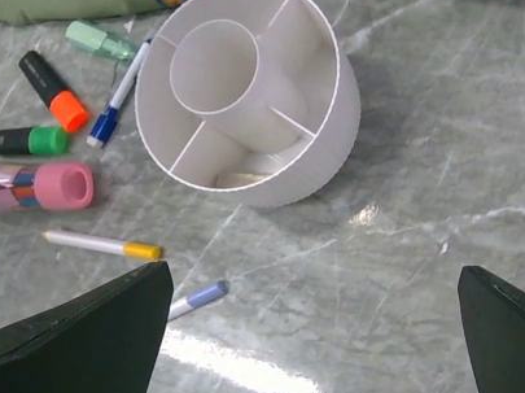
[INFO] fingertips to the chunky orange highlighter (inches): 17.4
